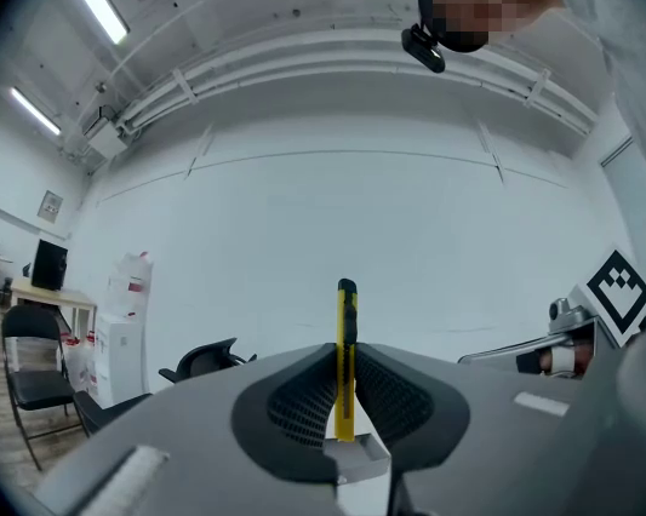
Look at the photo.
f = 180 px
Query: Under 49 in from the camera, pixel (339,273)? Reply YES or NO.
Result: YES
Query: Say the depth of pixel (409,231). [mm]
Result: I'd say 896 mm.
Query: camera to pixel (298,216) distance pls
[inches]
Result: Estimated at 40.8 in.
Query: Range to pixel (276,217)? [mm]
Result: I'd estimate 1060 mm.
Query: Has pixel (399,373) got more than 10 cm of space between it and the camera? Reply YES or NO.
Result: NO
